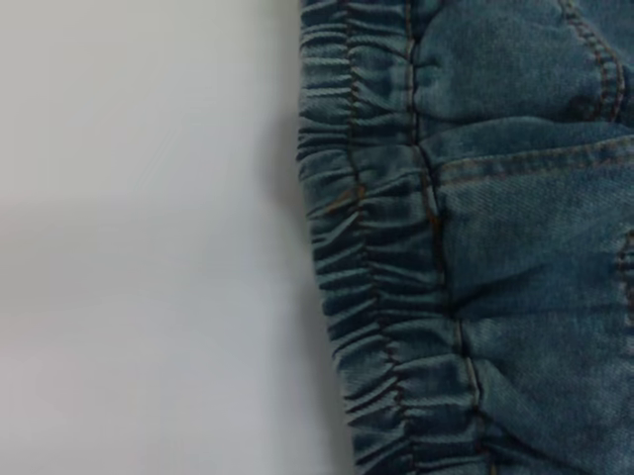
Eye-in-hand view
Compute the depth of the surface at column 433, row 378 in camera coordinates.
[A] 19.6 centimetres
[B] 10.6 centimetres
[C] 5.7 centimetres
A
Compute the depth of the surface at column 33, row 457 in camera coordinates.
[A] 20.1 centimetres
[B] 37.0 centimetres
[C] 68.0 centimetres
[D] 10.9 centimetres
A
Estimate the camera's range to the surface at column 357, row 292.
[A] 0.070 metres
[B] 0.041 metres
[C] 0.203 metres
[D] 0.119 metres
C
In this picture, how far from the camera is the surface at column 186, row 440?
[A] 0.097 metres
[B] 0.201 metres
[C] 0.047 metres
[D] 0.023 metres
B
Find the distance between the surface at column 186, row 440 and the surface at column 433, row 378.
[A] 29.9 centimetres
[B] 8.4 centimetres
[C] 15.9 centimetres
B
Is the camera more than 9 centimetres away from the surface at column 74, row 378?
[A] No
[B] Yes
B
